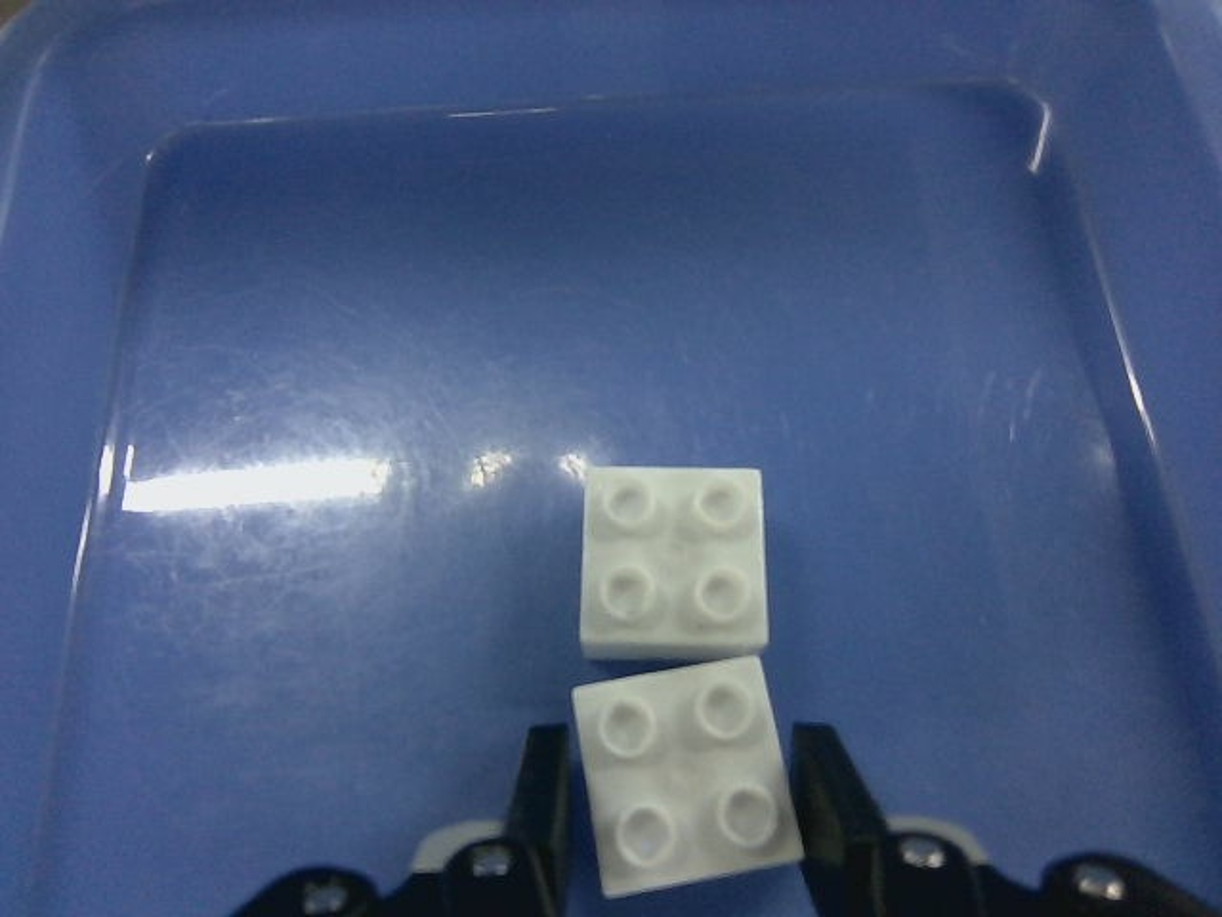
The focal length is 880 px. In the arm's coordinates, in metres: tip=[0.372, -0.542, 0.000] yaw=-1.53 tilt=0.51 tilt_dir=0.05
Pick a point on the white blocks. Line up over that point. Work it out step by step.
White blocks: pixel (676, 597)
Spot straight below the gripper: (682, 784)
Offset right in the image ≈ -0.002 m
Offset up in the image ≈ 0.029 m
Image right, in the arm's axes = (cos(yaw), sin(yaw)) = (cos(-1.53), sin(-1.53)) = (0.041, -0.999)
Image up, in the arm's axes = (-sin(yaw), cos(yaw)) = (0.999, 0.041)
Move = offset right · image right + offset up · image up = -0.002 · (0.041, -0.999) + 0.029 · (0.999, 0.041) = (0.029, 0.003) m
Target = tip + move = (0.372, -0.542) + (0.029, 0.003) = (0.401, -0.539) m
Length of the move = √(0.029² + 0.003²) = 0.029 m
Lined up already (within 0.02 m)? 0.029 ≥ 0.02, so no
